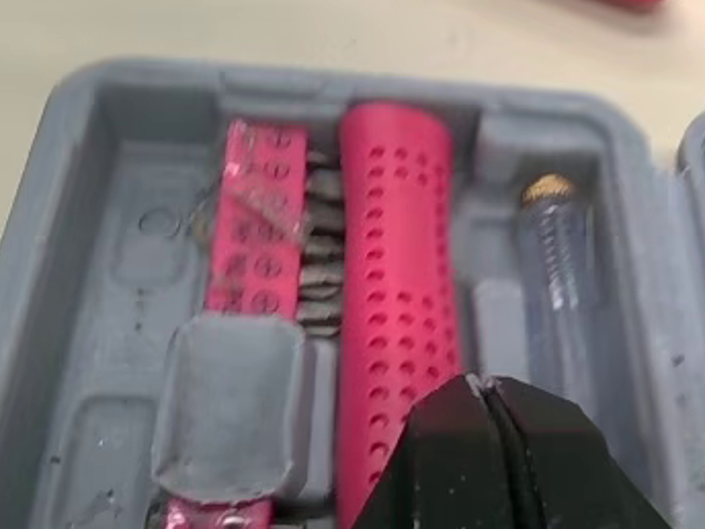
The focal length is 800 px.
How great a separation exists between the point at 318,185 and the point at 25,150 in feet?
0.23

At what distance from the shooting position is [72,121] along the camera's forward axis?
0.16 metres

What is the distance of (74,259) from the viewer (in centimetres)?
15.3

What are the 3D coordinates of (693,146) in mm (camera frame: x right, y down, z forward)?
(69, -24, 160)

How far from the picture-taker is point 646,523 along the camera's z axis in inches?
2.43

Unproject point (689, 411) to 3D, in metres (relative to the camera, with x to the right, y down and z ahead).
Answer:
(0.055, 0.024, 0.125)

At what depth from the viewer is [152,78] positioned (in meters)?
0.17

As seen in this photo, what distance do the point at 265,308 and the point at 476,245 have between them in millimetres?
46

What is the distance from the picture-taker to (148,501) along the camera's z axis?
0.14m

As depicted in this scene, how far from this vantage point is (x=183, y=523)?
0.12 metres

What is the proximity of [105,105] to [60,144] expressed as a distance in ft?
0.05

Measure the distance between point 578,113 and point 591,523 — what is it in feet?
0.38

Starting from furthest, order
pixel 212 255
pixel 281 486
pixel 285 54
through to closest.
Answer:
pixel 285 54, pixel 212 255, pixel 281 486

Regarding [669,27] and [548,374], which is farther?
[669,27]

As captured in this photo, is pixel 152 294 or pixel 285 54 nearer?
pixel 152 294

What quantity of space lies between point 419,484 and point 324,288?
8.4 cm

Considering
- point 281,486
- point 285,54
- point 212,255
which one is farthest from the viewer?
point 285,54

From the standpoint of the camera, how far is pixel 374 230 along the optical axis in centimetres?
15.0

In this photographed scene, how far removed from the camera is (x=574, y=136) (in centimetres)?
16.2

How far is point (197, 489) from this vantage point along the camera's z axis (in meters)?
0.12

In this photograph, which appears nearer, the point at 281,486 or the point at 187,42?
the point at 281,486

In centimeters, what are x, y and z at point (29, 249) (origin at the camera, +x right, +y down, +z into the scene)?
(-5.5, -0.2, 14.2)
